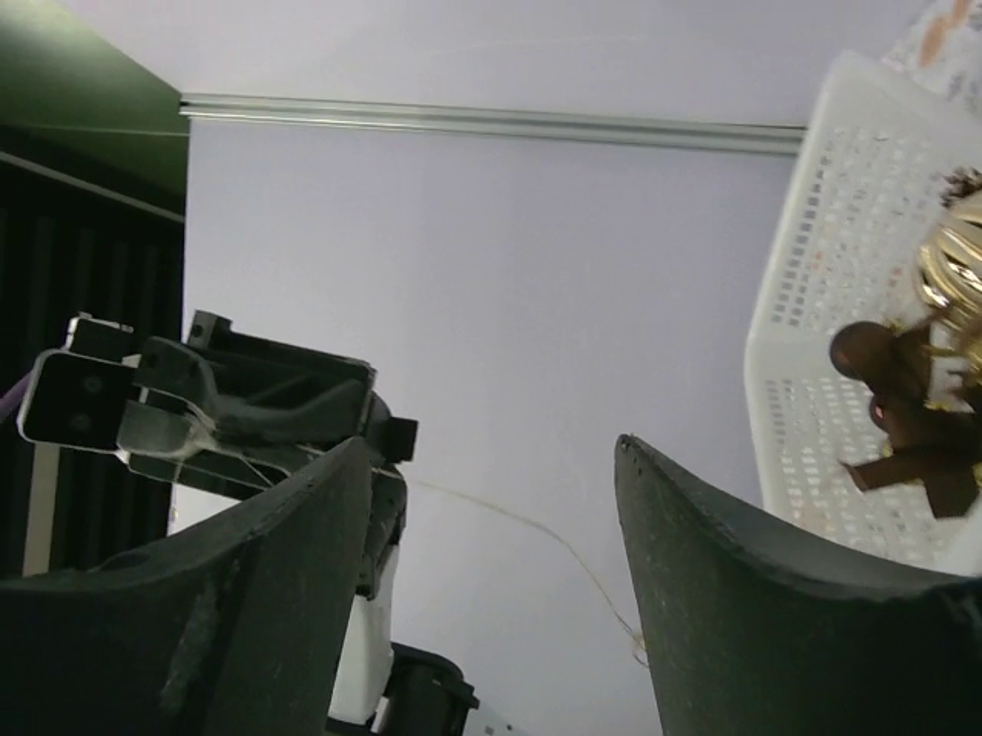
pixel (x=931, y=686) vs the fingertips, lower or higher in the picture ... Lower.
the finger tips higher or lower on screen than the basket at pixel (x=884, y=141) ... Lower.
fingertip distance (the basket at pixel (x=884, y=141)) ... 41.9 centimeters.
